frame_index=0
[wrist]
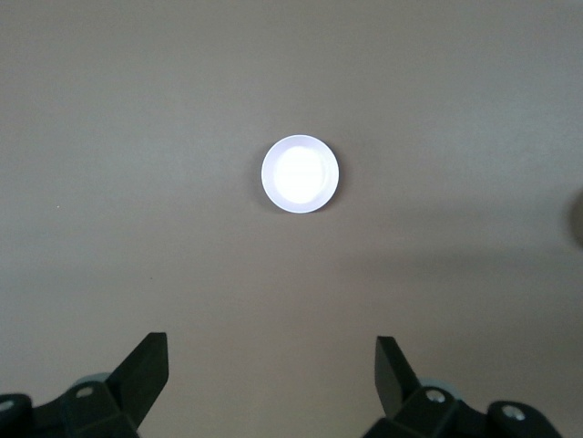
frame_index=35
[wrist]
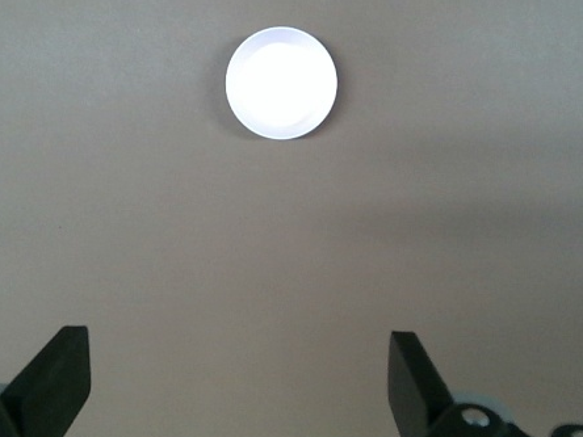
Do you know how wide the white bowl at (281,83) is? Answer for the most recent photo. Approximately 12.5 cm
